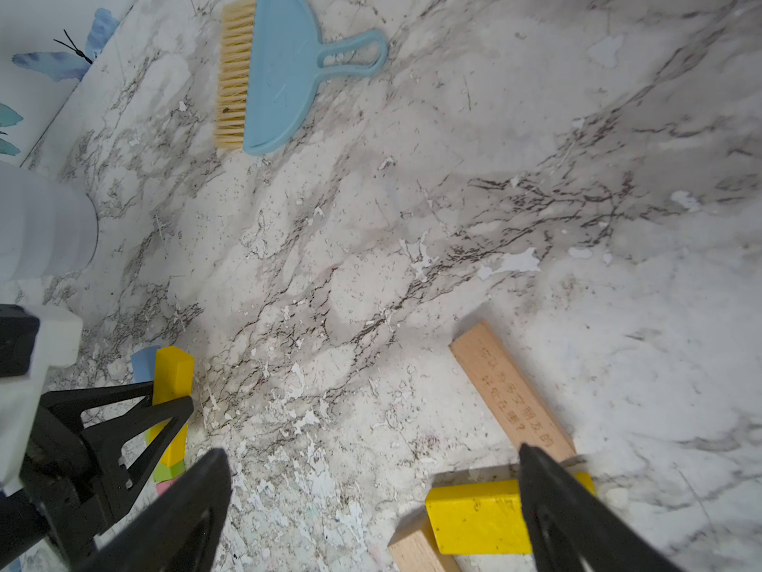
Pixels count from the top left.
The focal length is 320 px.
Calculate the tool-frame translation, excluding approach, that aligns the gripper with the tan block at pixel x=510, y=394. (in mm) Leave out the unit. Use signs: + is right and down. 78, 40
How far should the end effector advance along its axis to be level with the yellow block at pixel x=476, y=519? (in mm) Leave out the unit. 46
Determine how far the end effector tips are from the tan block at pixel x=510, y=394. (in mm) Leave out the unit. 112
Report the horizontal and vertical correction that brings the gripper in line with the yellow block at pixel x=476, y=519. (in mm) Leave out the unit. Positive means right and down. 62, 104
